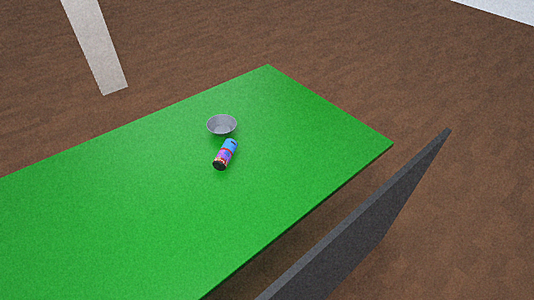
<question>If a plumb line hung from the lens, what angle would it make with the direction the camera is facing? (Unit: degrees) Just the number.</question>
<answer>44</answer>
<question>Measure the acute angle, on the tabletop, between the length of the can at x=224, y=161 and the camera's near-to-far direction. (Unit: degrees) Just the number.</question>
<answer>15</answer>
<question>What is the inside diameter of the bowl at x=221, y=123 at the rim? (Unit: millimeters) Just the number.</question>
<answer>119</answer>
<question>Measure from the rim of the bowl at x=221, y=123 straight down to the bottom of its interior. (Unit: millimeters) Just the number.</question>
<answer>39</answer>
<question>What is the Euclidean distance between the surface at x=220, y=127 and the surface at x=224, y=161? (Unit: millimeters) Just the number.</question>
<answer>236</answer>
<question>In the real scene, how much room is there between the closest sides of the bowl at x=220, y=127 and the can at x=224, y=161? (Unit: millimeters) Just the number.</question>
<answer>27</answer>
